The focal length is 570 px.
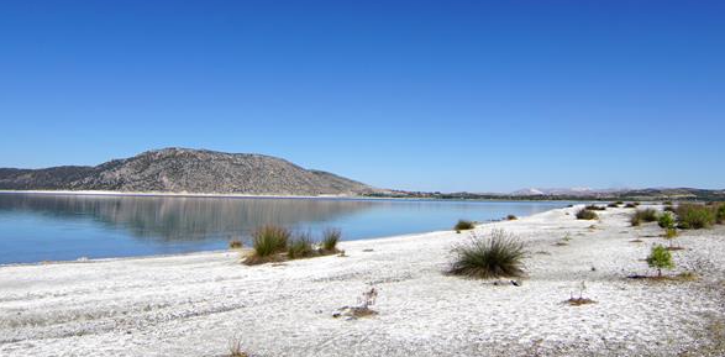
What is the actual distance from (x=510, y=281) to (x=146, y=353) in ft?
24.2

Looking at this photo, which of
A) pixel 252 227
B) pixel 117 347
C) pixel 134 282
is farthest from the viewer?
pixel 252 227

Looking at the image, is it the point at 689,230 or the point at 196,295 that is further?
the point at 689,230

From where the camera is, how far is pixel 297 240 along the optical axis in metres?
19.6

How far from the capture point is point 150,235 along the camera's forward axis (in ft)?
108

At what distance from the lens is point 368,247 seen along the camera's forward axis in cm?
2210

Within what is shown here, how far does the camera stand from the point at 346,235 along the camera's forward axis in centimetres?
3498

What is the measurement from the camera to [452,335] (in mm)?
7596

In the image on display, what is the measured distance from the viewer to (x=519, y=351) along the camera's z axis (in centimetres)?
667

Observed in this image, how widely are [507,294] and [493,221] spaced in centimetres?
3318

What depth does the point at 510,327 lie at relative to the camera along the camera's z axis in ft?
25.6

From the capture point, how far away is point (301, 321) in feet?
29.6

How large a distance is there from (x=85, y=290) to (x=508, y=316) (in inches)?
390

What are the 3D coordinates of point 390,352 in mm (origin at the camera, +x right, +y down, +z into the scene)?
(351, 2116, 6902)

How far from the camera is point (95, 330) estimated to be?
9.21m

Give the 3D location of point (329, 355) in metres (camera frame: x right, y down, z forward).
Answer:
(-0.40, 2.15, 6.95)

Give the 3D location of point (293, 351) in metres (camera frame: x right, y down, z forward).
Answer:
(-0.86, 2.18, 7.23)

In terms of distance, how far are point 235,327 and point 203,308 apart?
212 centimetres

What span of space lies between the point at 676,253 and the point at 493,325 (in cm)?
1048

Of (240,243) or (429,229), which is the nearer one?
(240,243)

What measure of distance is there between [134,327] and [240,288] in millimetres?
3626

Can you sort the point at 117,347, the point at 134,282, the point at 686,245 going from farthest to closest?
1. the point at 686,245
2. the point at 134,282
3. the point at 117,347

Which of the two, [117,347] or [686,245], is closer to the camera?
[117,347]
